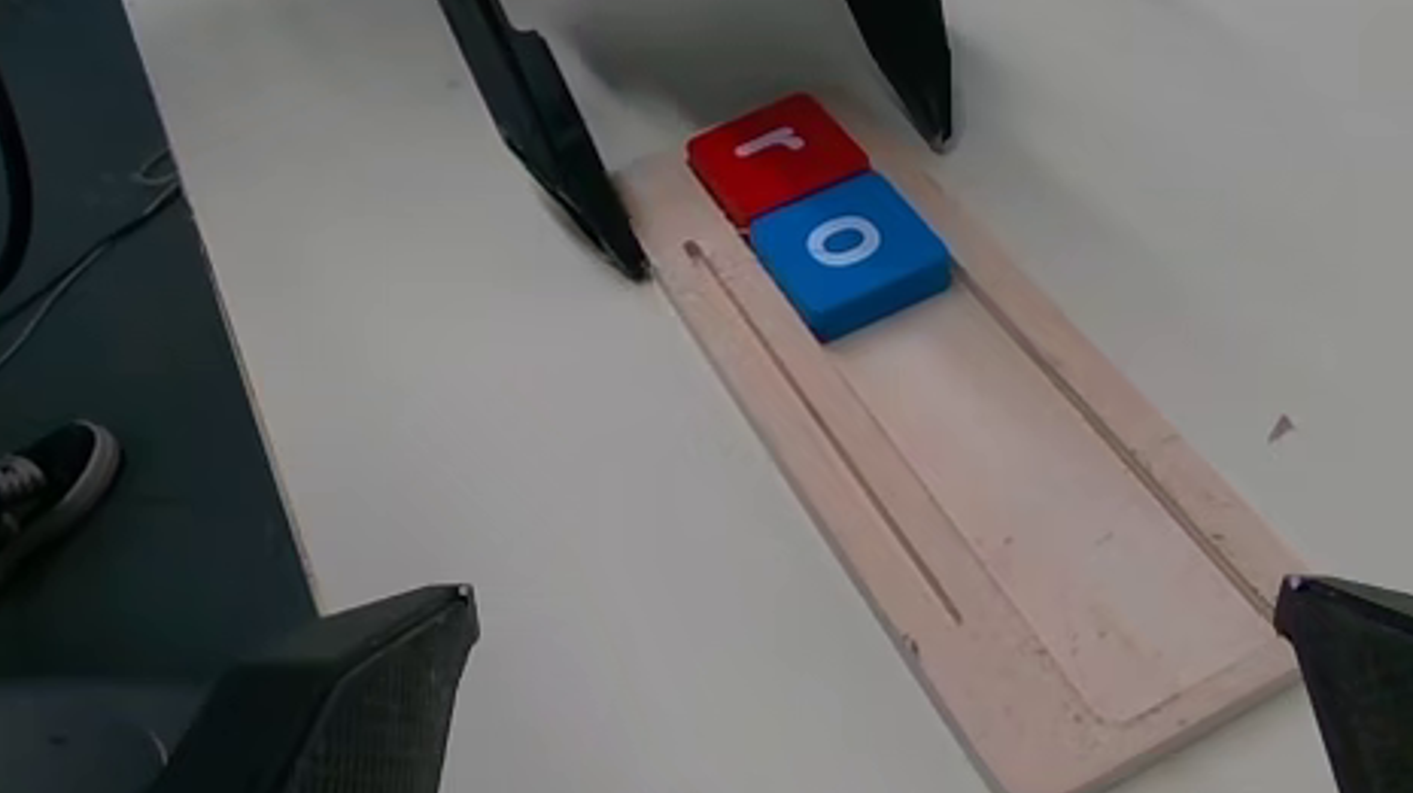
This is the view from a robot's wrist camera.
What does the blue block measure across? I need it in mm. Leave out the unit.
30
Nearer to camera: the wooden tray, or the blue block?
wooden tray
